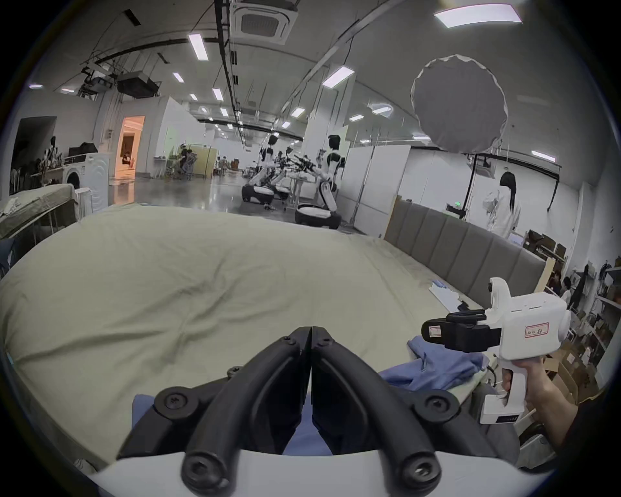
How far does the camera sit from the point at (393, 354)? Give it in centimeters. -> Roughly 33 cm
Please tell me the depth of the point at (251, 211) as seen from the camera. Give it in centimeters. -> Roughly 321 cm
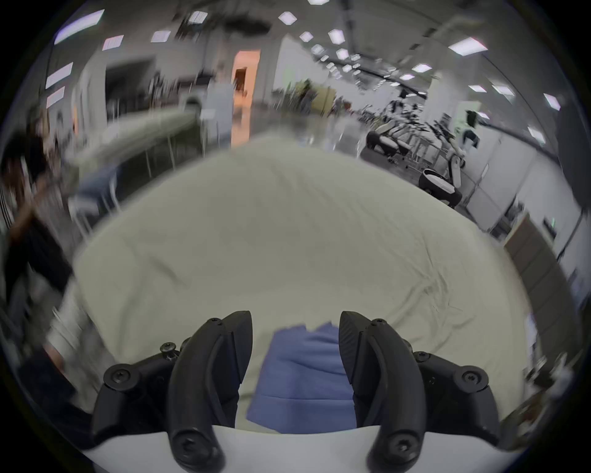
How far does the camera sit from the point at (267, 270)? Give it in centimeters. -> Roughly 32 cm
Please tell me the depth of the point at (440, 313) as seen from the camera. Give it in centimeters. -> Roughly 28 cm
